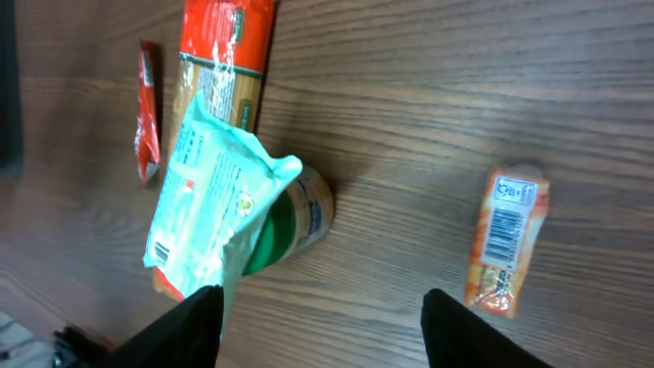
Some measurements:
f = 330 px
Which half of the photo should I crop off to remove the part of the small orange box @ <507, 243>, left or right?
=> right
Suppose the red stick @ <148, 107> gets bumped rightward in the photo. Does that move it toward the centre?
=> yes
